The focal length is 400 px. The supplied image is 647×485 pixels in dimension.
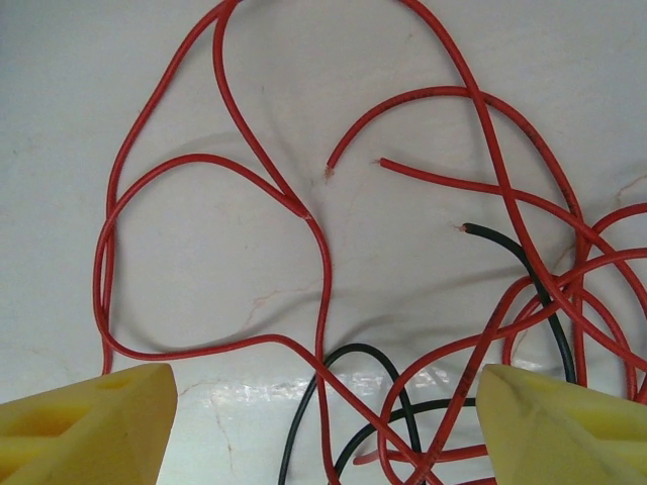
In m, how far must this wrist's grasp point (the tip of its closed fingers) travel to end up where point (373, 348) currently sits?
0.062

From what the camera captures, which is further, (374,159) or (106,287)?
(106,287)

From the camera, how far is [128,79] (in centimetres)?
15.7

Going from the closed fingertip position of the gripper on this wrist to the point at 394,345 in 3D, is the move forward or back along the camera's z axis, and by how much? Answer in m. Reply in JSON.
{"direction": "forward", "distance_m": 0.069}

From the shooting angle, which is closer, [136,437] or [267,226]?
[136,437]

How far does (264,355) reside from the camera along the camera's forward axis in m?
0.173

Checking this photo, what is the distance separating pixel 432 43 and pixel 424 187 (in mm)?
50

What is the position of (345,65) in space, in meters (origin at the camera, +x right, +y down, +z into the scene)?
(0.009, -0.064, 0.143)

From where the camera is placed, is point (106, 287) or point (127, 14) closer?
point (127, 14)

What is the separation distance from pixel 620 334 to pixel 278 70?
15.9cm

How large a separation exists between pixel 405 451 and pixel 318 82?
5.15 inches

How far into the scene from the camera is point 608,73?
131 millimetres

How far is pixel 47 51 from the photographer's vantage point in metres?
0.160

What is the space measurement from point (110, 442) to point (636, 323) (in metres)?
0.171

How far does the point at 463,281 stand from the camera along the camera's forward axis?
0.501 feet

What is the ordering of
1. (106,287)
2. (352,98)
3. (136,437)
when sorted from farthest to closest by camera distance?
(106,287)
(352,98)
(136,437)

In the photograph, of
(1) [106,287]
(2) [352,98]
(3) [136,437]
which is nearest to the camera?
(3) [136,437]

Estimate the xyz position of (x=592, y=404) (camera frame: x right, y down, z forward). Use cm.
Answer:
(4.9, 2.9, 7.1)

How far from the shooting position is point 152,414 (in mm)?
83

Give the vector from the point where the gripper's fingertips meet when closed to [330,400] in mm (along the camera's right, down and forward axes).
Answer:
(2, 35, 78)

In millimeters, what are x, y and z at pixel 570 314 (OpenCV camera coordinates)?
(77, 22, 122)

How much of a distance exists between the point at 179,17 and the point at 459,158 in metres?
0.118

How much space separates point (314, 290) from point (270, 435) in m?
0.074

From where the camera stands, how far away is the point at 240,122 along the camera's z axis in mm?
134

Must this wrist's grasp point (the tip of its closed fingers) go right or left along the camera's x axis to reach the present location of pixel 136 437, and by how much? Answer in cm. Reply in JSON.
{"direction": "left", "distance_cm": 3.8}

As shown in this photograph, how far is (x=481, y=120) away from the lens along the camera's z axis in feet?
0.441

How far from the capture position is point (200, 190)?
6.39 inches
